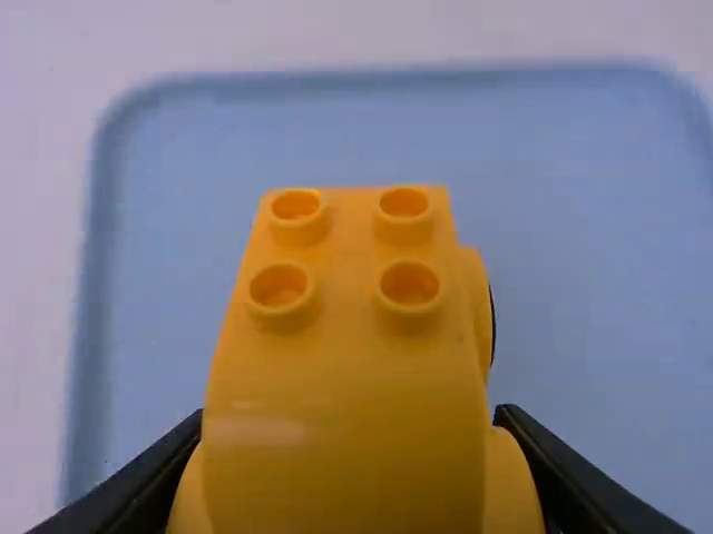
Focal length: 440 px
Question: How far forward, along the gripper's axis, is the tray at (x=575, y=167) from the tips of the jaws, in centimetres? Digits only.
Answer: 11.8

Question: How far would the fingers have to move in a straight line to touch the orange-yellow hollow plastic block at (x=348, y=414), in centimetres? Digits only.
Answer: 4.2

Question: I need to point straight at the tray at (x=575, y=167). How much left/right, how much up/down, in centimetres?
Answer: right by 9.2 / up by 3.2

